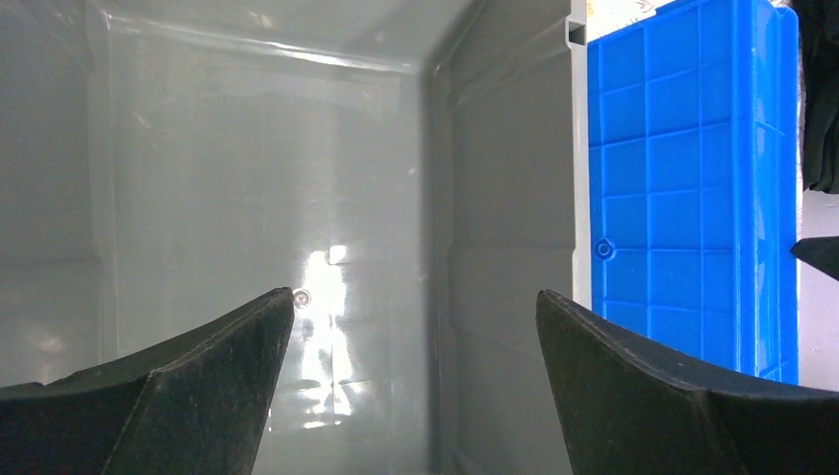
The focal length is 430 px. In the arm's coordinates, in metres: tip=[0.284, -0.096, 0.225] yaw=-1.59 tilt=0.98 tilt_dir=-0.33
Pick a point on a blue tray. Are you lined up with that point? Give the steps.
Blue tray: pixel (695, 71)
Where the gripper would land if lowered vertically: (307, 273)
Offset right in the picture ≈ 0.223 m
Offset up in the picture ≈ 0.140 m
Picture right, in the arm's axes = (cos(yaw), sin(yaw)) = (cos(-1.59), sin(-1.59)) = (-0.019, -1.000)
Picture up, in the arm's axes = (-sin(yaw), cos(yaw)) = (1.000, -0.019)
Move = offset right × picture right + offset up × picture up = 0.223 × (-0.019, -1.000) + 0.140 × (1.000, -0.019) = (0.136, -0.226) m
Target = tip + move = (0.284, -0.096) + (0.136, -0.226) = (0.420, -0.322) m
Distance to move = √(0.136² + (-0.226)²) = 0.264 m
Lined up (within 0.02 m)? 0.264 ≥ 0.02, so no
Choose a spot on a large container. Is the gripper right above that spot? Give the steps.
Large container: pixel (322, 147)
Where the gripper would land if lowered vertically: (307, 273)
Offset right in the picture ≈ 0.010 m
Offset up in the picture ≈ 0.104 m
Picture right, in the arm's axes = (cos(yaw), sin(yaw)) = (cos(-1.59), sin(-1.59)) = (-0.019, -1.000)
Picture up, in the arm's axes = (-sin(yaw), cos(yaw)) = (1.000, -0.019)
Move = offset right × picture right + offset up × picture up = 0.010 × (-0.019, -1.000) + 0.104 × (1.000, -0.019) = (0.104, -0.012) m
Target = tip + move = (0.284, -0.096) + (0.104, -0.012) = (0.388, -0.108) m
Distance to move = √(0.104² + (-0.012)²) = 0.105 m
Lined up (within 0.02 m)? 0.105 ≥ 0.02, so no
